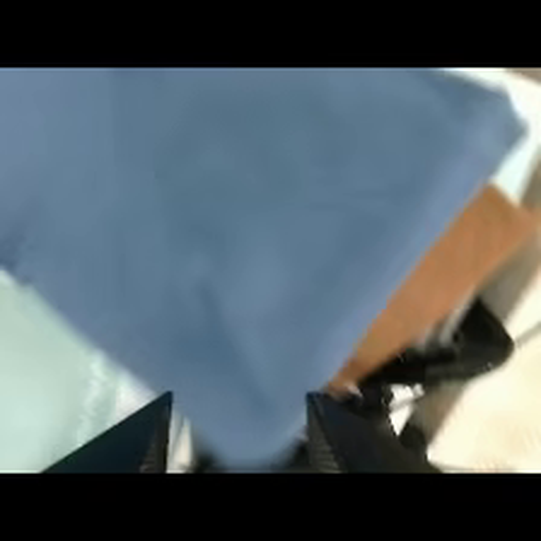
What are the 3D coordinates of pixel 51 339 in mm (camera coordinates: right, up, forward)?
(-144, -31, 436)

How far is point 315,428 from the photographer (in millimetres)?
178

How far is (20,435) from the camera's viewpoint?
471 mm

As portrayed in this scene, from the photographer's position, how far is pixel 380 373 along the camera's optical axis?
1.493 ft

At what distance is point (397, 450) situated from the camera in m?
0.145

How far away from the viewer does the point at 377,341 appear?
434 millimetres

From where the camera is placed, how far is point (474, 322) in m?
0.443

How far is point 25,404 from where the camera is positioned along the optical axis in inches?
18.04

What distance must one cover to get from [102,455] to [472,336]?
381 millimetres

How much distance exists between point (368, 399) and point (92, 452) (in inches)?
14.14

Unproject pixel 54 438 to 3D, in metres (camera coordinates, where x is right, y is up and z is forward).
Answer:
(-0.154, -0.118, 0.474)

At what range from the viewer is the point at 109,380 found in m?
0.451

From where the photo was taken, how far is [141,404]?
0.462 metres

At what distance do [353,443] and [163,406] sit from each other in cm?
6.1

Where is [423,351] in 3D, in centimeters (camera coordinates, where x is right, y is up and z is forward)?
(15.3, -4.1, 44.7)

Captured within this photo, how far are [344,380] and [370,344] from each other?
41 millimetres
